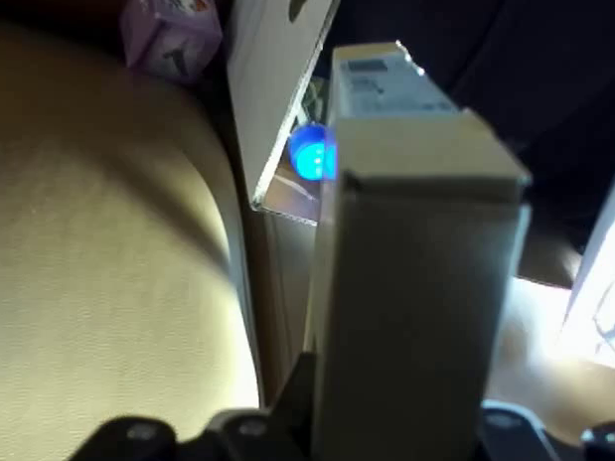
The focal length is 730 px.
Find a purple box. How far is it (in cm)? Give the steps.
Location: (169, 22)
Endpoints: (124, 10), (219, 42)
Apparent size = sqrt((219 - 124)^2 + (42 - 10)^2) = 100 px
Actual size: about 8.7 cm
Distance from the camera = focal length * actual size / apparent size = 730 * 8.7 / 100 = 63.5 cm
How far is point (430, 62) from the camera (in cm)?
47.9
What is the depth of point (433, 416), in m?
0.117
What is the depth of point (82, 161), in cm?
47.7
